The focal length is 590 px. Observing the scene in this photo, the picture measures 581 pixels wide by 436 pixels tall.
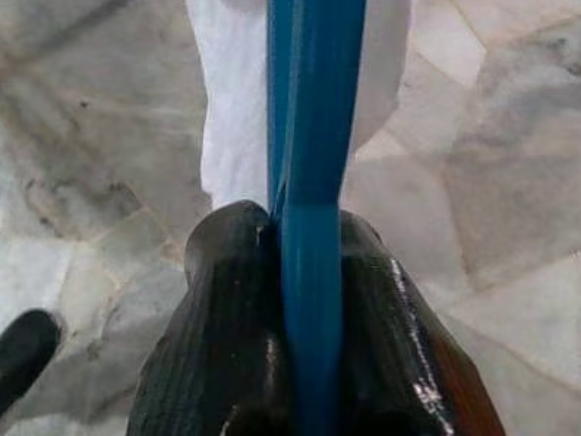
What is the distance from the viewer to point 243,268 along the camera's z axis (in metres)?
0.07

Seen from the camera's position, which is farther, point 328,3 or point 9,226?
point 9,226

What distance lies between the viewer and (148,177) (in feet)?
2.50

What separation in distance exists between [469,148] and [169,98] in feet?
1.33

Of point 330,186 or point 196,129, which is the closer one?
point 330,186

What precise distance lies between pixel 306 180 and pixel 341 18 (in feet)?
0.06

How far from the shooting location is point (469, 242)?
29.58 inches

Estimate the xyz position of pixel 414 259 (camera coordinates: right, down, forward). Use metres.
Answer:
(0.151, 0.051, 0.742)

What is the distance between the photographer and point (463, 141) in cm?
80.0

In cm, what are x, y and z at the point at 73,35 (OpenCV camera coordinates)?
(-31.8, -26.7, 84.5)

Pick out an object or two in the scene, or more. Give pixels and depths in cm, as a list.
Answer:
- bar (313, 139): 6.4 cm

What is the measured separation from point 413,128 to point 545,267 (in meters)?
0.24

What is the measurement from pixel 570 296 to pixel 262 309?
2.458 feet

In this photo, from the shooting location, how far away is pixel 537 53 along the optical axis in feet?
2.79

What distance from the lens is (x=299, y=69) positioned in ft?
0.21

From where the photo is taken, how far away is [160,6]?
86.3 centimetres

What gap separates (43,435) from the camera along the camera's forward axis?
64.9 cm

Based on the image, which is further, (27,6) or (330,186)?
(27,6)
